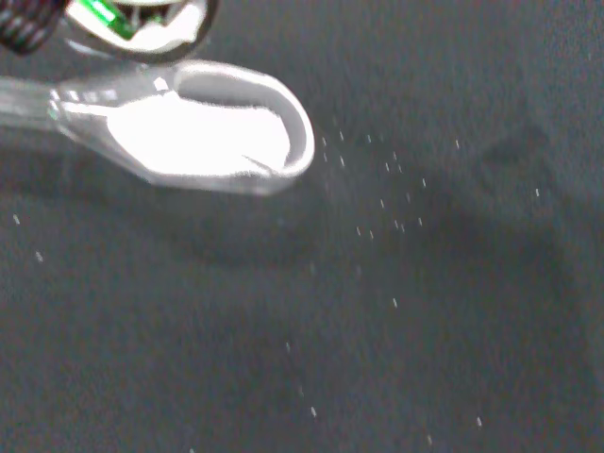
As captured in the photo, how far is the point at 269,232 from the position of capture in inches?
7.41

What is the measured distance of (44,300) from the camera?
158 mm

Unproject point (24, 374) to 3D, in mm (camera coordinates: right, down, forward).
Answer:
(-72, 38, 149)

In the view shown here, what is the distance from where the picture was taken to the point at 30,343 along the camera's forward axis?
0.15 meters

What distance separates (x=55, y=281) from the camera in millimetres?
161

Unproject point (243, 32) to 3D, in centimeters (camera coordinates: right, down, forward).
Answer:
(-2.3, -7.2, 21.4)

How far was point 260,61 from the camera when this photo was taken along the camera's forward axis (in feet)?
0.70

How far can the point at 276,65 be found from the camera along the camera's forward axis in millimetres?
215

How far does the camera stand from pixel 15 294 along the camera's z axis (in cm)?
15.6

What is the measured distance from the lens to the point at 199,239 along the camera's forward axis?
0.588ft

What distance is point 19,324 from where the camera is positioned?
0.503 ft

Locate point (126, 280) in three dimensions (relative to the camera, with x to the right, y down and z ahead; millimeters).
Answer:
(-51, 15, 167)
